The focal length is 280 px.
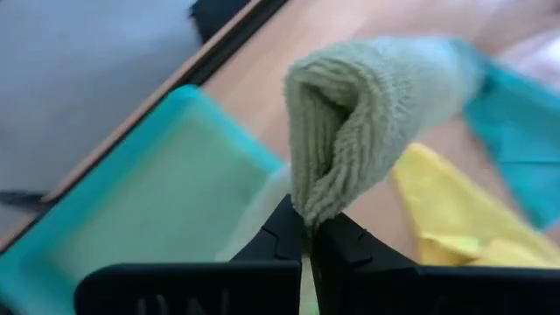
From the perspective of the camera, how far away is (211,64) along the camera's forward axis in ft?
1.20

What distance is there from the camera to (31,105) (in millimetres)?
1162

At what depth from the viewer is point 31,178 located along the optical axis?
43.86 inches

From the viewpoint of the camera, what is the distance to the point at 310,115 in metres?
0.09

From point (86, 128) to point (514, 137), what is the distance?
1.39 metres

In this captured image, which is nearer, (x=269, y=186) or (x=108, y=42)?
(x=269, y=186)

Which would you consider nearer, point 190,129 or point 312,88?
point 312,88

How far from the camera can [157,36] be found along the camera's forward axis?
1.28m

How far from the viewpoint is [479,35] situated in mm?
429

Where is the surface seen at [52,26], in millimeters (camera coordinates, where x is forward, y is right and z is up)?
(1233, -1010, 588)

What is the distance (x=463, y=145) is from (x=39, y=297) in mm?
528

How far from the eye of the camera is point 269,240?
0.228ft

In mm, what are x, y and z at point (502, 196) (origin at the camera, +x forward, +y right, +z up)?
(381, 299, -49)

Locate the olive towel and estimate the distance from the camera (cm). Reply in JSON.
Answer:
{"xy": [367, 110], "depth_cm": 8.5}

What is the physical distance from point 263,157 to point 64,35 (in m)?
1.39

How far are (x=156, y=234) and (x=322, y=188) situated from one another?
301mm

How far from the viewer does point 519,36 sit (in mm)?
436

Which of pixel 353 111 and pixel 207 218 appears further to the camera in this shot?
pixel 207 218
